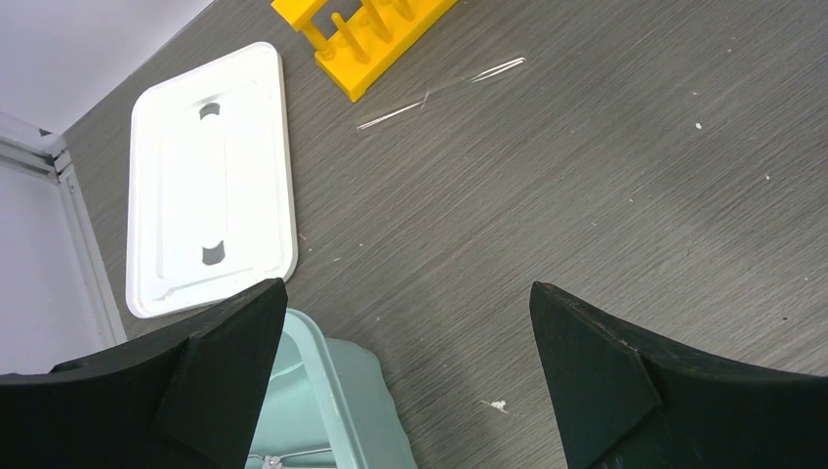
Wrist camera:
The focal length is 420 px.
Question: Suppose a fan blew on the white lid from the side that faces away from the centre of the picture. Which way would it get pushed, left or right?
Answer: right

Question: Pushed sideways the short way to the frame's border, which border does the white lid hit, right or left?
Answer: left

